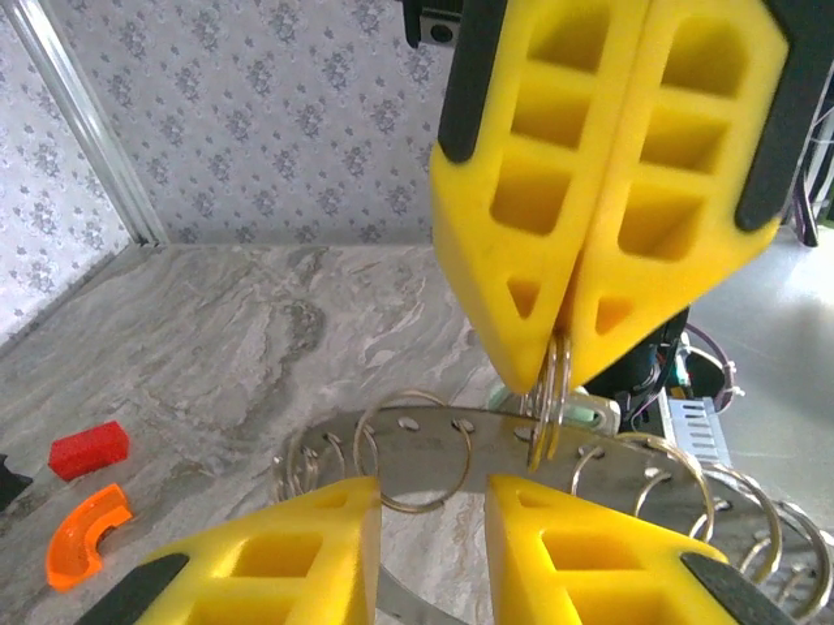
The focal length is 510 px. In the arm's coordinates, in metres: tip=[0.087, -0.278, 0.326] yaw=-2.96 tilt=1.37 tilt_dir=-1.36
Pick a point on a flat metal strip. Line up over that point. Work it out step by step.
Flat metal strip: at (502, 449)
Going straight down, the gripper lands: below the image
Error right in the image ≈ 0.014 m
Error up in the image ≈ 0.015 m
Image right, in the arm's axes = (cos(yaw), sin(yaw)) = (cos(-2.96), sin(-2.96)) = (-0.984, -0.181)
Image up, in the arm's axes = (-sin(yaw), cos(yaw)) = (0.181, -0.984)
Move = error right × image right + error up × image up = 0.014 × (-0.984, -0.181) + 0.015 × (0.181, -0.984) = (-0.011, -0.017) m
Target = tip + move = (0.087, -0.278) + (-0.011, -0.017) = (0.076, -0.295) m
Distance to move = √((-0.011)² + (-0.017)²) = 0.02025 m
Lined up to begin with (within 0.02 m)? 0.02025 ≥ 0.02, so no
